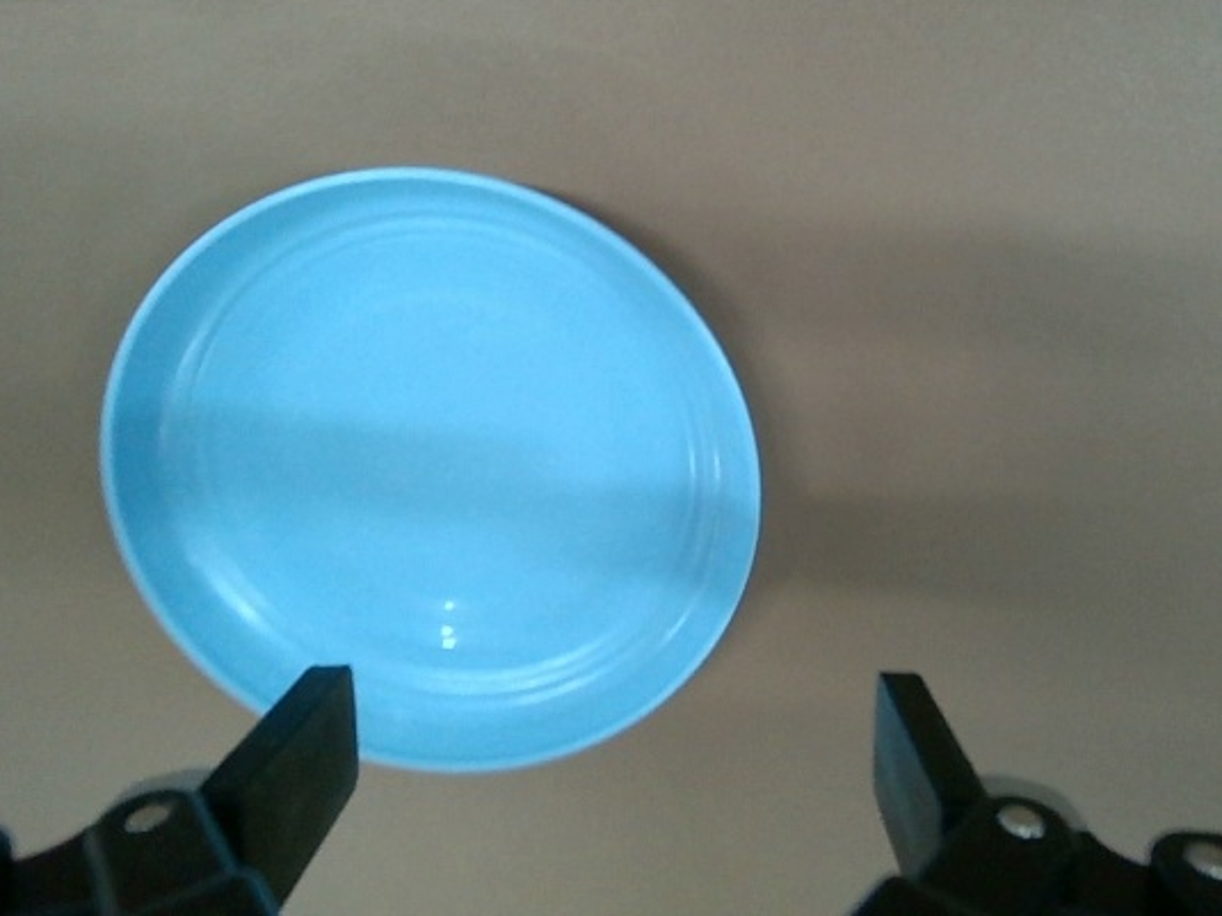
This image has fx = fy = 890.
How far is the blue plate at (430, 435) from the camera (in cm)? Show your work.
Real size ≈ 19.7 cm
Edge pixels: (129, 332), (737, 600)
Apparent size = √((737 − 129)² + (600 − 332)²) = 664 px
Distance = focal length × real size ÷ apparent size = 890 × 19.7 ÷ 664 = 26.4 cm
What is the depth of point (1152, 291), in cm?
27.2
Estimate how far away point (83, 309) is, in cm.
27.4
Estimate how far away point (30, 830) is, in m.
0.332
